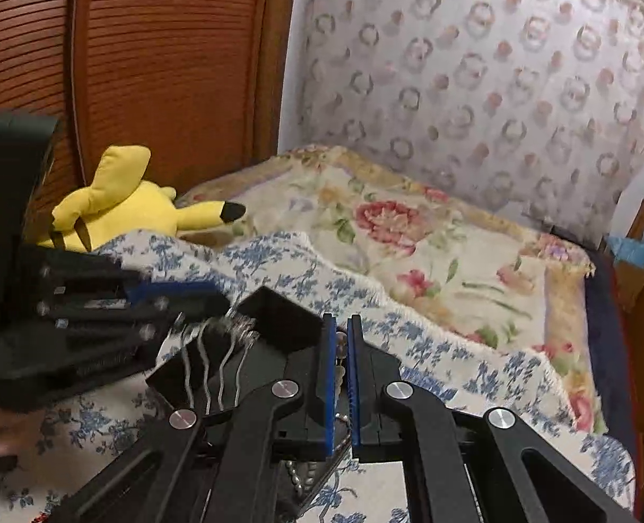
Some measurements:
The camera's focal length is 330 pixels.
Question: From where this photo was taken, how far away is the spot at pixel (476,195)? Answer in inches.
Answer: About 72.2 in.

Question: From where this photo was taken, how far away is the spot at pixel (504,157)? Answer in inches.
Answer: About 64.1 in.

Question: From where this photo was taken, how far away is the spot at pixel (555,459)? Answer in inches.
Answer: About 1.9 in.

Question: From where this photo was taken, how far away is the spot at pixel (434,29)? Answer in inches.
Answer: About 56.4 in.

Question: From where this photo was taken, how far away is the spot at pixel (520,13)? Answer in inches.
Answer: About 44.6 in.

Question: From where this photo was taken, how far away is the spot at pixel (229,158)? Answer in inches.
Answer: About 47.5 in.

